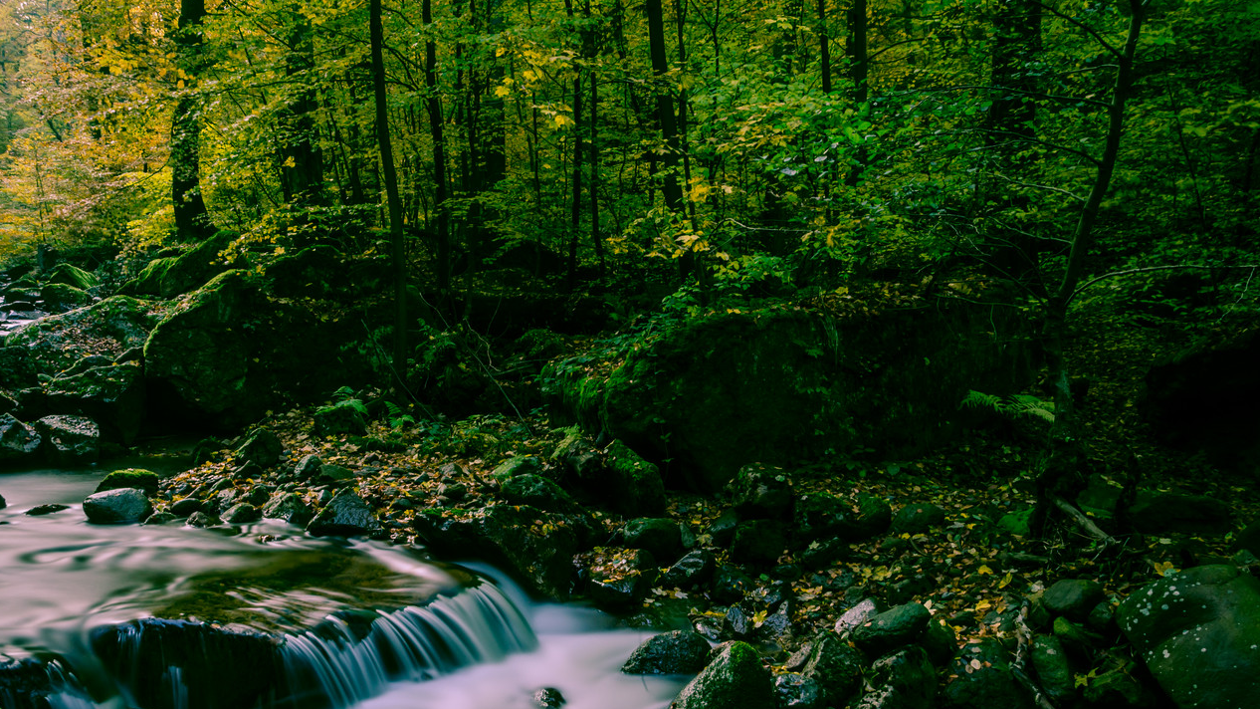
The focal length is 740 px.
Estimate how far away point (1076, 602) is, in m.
4.293
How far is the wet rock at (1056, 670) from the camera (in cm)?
406.6
